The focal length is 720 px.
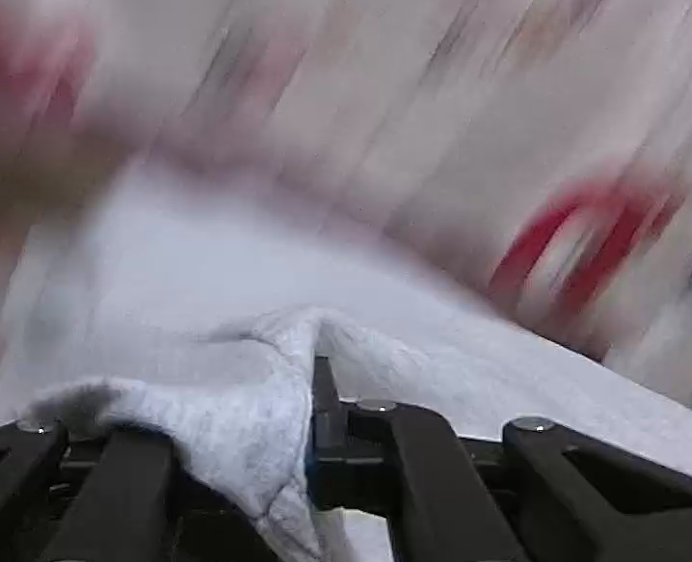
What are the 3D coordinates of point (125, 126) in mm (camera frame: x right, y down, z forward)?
(-188, -131, 588)

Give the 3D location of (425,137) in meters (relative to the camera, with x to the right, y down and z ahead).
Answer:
(0.076, -0.134, 0.666)

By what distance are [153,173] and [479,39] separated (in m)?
0.32

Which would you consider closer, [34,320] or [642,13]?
[34,320]

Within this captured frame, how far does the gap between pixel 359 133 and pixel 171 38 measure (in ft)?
0.63

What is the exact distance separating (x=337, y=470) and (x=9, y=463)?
44mm

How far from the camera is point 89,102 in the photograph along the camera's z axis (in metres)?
0.56

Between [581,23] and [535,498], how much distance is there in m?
0.65

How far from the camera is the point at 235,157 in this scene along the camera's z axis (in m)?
0.63

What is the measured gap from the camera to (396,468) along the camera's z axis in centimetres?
9.0

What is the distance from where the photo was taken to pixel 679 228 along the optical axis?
822 millimetres

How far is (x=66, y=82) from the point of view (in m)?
0.53

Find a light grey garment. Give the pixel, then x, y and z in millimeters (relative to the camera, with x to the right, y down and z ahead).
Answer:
(242,429), at (-15, 22, 106)

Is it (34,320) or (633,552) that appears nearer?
(633,552)

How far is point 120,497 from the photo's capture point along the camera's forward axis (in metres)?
0.08

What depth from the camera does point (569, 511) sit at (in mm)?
76

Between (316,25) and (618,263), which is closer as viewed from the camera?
(316,25)

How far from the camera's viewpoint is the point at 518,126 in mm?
684
